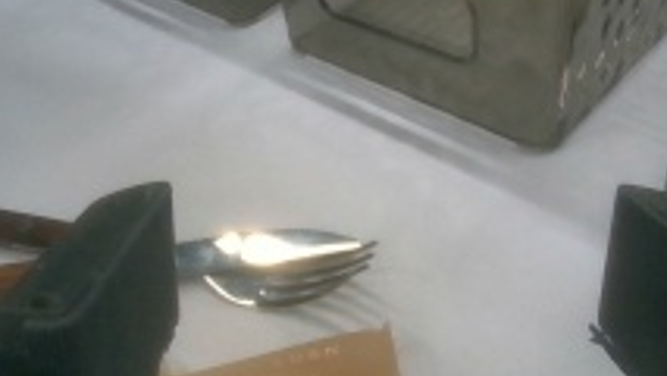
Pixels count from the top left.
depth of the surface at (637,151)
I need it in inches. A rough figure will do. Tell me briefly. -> The range from the camera to the surface at (637,151) is 11 inches.
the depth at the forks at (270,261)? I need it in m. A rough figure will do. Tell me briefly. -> The camera sees the forks at (270,261) at a depth of 0.25 meters.
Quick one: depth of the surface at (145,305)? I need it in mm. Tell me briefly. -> Relative to the camera, the surface at (145,305) sits at a depth of 81 millimeters.
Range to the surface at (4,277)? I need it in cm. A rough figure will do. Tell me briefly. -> The estimated depth of the surface at (4,277) from the camera is 25 centimeters.
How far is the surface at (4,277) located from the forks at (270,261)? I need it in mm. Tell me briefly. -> The distance of the surface at (4,277) from the forks at (270,261) is about 98 millimeters.
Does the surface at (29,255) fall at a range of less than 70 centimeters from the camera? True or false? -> true
